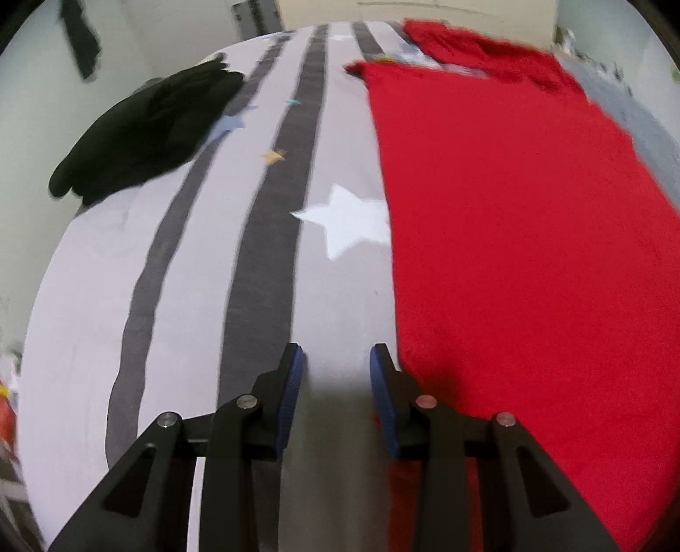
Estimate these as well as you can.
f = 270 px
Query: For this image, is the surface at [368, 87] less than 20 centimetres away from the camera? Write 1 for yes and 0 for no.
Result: 0
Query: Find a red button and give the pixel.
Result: red button not visible
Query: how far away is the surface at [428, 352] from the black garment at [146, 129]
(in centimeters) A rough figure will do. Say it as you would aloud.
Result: twenty-nine centimetres
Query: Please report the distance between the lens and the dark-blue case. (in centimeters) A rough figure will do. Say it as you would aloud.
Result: dark-blue case not visible
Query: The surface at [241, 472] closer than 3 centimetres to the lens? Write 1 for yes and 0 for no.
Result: 0
